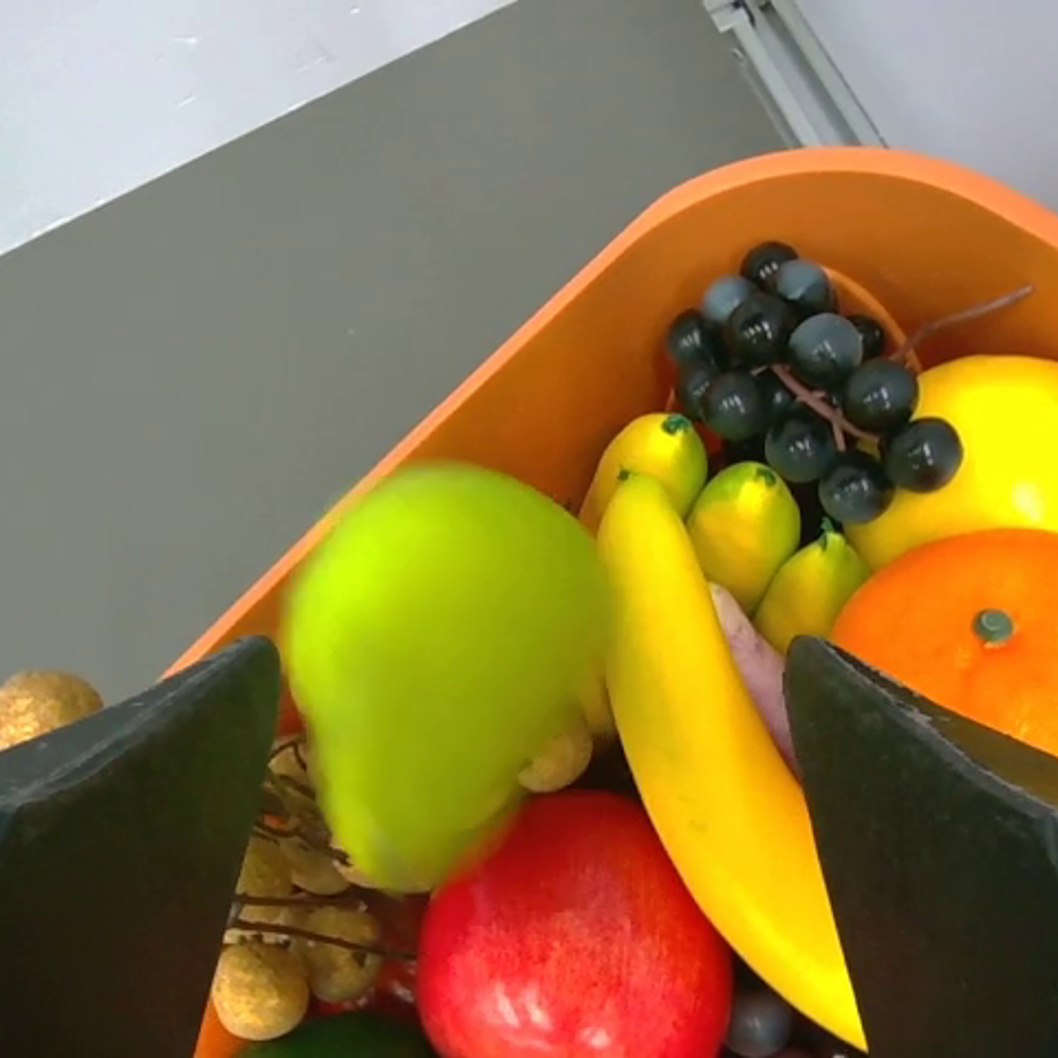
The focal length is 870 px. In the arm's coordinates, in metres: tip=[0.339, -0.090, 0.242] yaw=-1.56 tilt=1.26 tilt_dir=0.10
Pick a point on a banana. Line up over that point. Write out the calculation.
Banana: pixel (697, 750)
Spot straight below the gripper: (611, 722)
Gap right in the picture ≈ 0.021 m
Gap up in the picture ≈ -0.009 m
Picture right, in the arm's axes = (cos(yaw), sin(yaw)) = (cos(-1.56), sin(-1.56)) = (0.011, -1.000)
Picture up, in the arm's axes = (-sin(yaw), cos(yaw)) = (1.000, 0.011)
Move = gap right * picture right + gap up * picture up = 0.021 * (0.011, -1.000) + (-0.009) * (1.000, 0.011) = (-0.009, -0.021) m
Target = tip + move = (0.339, -0.090) + (-0.009, -0.021) = (0.330, -0.111) m
Distance to move = sqrt((-0.009)^2 + (-0.021)^2) = 0.023 m
Lined up before moving (within 0.02 m)? 0.023 >= 0.02, so no
